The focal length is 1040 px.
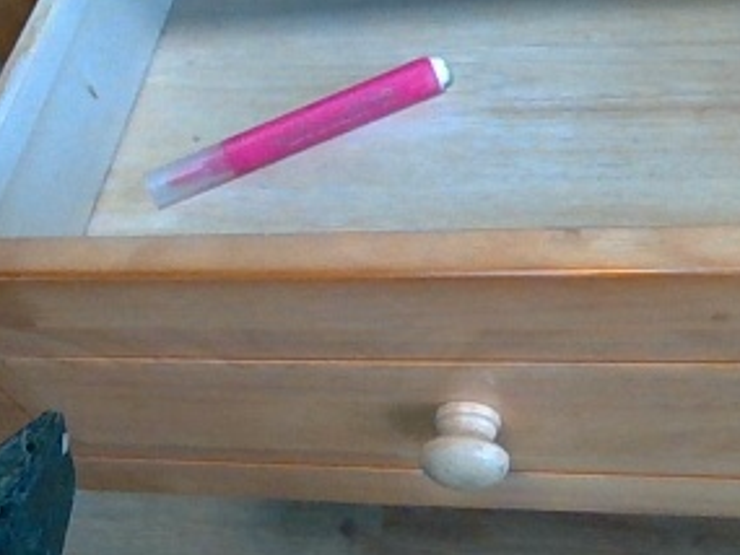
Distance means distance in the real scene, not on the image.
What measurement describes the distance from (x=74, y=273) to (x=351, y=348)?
75 mm

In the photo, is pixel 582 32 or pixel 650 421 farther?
pixel 582 32

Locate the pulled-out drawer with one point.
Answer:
[419,250]

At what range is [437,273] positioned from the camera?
244 millimetres

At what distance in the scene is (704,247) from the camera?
233 mm

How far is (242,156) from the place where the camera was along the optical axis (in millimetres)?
418

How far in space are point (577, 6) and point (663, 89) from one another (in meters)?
0.061

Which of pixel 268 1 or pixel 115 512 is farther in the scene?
pixel 115 512

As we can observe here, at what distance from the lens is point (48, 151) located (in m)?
0.390

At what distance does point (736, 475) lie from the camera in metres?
0.314

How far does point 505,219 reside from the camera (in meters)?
0.384

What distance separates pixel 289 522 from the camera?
2.212 ft

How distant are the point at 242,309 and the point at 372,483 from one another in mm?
111

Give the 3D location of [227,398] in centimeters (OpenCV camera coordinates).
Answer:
(-4.2, 3.5, 31.1)

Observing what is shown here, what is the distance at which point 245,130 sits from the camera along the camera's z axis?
0.421 metres

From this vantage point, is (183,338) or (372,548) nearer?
(183,338)

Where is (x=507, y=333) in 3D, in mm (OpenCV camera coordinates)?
(35, 14, 261)

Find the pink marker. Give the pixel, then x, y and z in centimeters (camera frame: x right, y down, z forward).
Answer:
(302, 133), at (-2.7, -5.9, 41.8)

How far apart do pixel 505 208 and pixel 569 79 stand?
0.226 feet
